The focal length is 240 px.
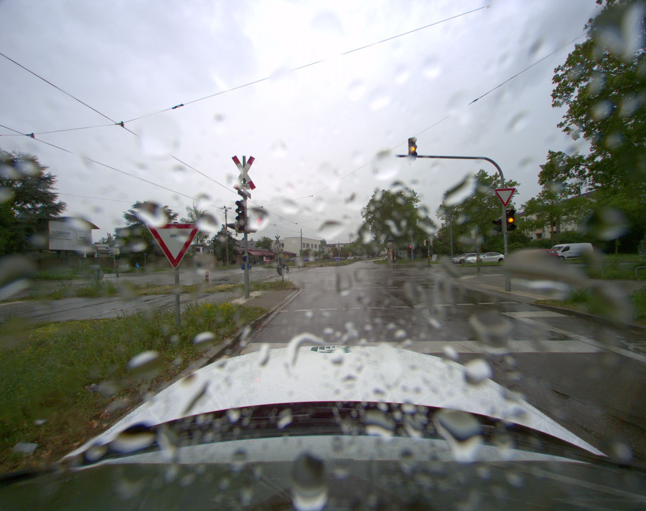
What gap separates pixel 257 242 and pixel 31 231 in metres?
41.1

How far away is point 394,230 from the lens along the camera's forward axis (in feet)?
159

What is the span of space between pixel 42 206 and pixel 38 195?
464cm

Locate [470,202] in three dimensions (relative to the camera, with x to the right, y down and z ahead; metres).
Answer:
(22.68, -8.01, 38.30)

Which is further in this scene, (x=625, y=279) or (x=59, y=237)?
(x=59, y=237)

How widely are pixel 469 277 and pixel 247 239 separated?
1309 centimetres

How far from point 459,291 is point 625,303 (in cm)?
437

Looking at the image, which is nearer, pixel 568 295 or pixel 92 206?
pixel 92 206

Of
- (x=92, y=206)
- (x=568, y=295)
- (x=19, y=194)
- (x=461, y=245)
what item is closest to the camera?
(x=92, y=206)

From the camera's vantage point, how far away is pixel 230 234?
172ft

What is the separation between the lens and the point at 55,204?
3868cm

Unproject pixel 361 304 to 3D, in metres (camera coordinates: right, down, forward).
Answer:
(1.04, 1.54, 7.56)

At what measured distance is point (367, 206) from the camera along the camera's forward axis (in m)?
52.4

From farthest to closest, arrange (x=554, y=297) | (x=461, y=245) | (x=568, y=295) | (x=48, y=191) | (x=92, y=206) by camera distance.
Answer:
(x=461, y=245)
(x=48, y=191)
(x=554, y=297)
(x=568, y=295)
(x=92, y=206)

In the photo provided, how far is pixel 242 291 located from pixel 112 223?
23.2ft

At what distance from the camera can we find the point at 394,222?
48974mm

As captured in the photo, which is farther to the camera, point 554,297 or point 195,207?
point 195,207

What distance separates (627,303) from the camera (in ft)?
18.4

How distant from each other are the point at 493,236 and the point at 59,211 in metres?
80.1

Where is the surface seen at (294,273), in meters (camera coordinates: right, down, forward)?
(-3.01, 1.71, 22.18)

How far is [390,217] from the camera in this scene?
49606 mm

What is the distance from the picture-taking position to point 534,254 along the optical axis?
29.9 meters

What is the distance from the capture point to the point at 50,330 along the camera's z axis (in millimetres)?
5204
